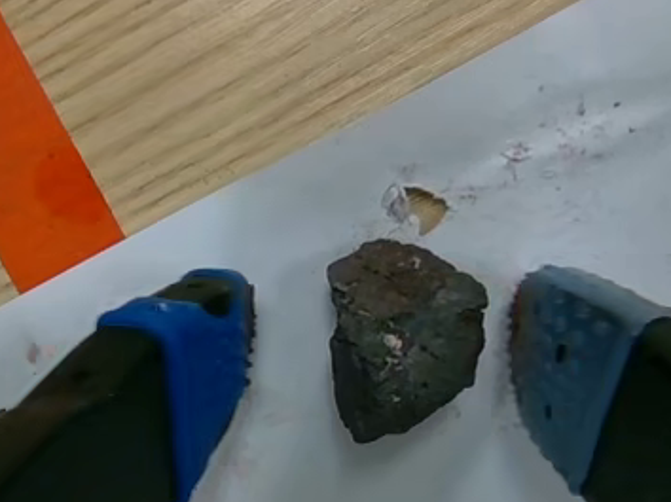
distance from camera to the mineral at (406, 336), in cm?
Around 10.6 cm.

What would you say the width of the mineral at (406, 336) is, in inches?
That'd be about 0.9 in.

